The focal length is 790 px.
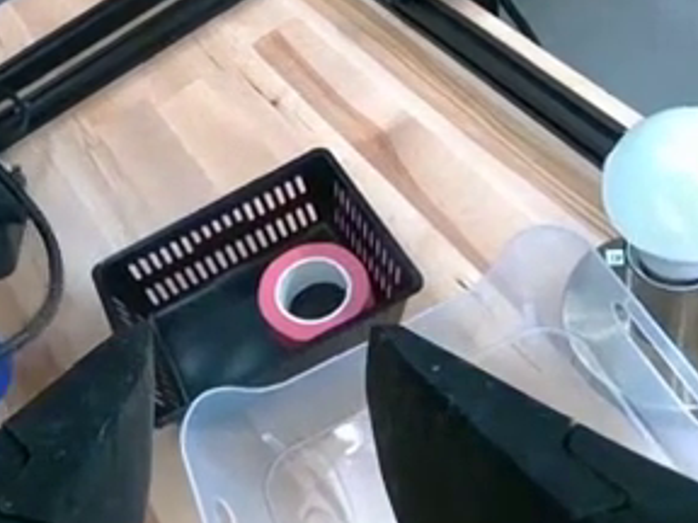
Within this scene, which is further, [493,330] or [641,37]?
[641,37]

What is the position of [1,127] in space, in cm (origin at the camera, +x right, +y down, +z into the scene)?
(-27.2, -10.6, 57.9)

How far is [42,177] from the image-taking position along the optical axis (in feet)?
1.837

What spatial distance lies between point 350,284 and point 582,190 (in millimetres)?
148

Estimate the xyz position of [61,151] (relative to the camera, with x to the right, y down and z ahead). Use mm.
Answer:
(-218, -84, 570)

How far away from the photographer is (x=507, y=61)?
0.520 m

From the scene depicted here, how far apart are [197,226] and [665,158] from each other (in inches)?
9.68

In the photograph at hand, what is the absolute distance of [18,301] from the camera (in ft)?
1.655

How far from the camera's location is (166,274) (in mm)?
460

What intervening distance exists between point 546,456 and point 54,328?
1.518 ft

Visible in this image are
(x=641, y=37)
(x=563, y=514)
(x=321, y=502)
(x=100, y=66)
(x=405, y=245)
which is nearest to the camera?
(x=563, y=514)

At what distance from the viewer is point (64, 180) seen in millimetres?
555

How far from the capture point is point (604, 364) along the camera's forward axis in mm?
414

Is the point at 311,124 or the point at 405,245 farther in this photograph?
the point at 311,124

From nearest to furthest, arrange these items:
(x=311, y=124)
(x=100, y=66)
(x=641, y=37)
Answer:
1. (x=311, y=124)
2. (x=100, y=66)
3. (x=641, y=37)

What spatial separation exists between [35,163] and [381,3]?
0.288 meters

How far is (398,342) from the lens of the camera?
102 mm

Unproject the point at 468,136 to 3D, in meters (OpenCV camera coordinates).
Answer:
(0.073, -0.079, 0.515)

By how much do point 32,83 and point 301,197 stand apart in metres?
0.289

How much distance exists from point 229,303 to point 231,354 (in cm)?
3.4

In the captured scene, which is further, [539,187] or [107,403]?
[539,187]

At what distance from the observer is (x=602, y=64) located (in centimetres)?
163.0

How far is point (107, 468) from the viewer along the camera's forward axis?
7.2cm
